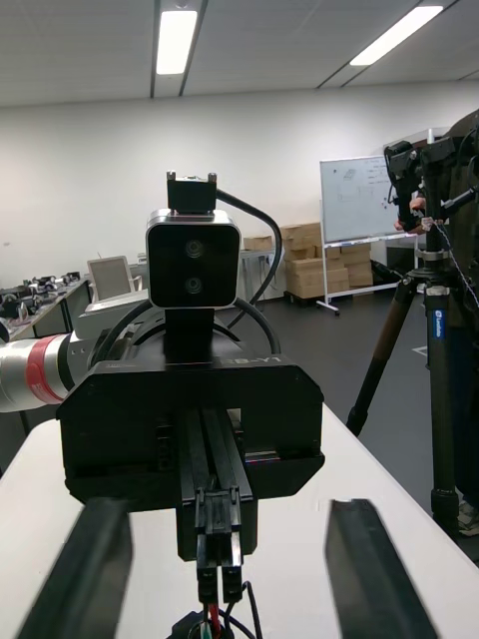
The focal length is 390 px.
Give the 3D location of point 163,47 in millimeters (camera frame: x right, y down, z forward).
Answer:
(-636, -2458, 3490)

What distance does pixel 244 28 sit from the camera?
343.1cm

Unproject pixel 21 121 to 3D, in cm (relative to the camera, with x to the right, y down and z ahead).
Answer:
(-237.6, -223.1, 433.9)

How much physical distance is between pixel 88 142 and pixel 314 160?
2.759m

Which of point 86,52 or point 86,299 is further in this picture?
point 86,299

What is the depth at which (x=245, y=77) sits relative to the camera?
4373mm

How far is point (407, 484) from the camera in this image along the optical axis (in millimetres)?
1709

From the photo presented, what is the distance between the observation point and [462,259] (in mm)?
834

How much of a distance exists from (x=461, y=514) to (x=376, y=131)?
4.969 m

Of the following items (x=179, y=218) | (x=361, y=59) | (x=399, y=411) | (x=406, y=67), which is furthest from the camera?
(x=406, y=67)

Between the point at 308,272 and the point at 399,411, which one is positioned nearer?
the point at 399,411

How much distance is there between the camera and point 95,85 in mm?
4097

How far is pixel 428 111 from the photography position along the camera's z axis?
518.5cm

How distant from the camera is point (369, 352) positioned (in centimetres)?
322.5

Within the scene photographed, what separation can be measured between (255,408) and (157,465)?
0.167ft

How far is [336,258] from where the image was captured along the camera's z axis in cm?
486.2

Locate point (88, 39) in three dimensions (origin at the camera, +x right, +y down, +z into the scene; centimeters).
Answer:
(-124.5, -240.8, 331.7)

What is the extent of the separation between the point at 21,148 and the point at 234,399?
5229 millimetres

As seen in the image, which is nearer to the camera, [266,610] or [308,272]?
[266,610]

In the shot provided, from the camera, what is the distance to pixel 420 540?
1.754 feet

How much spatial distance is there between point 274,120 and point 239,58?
3.353 feet

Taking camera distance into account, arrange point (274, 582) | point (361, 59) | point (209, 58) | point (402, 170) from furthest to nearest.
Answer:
point (361, 59)
point (209, 58)
point (402, 170)
point (274, 582)

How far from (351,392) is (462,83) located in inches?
200.23
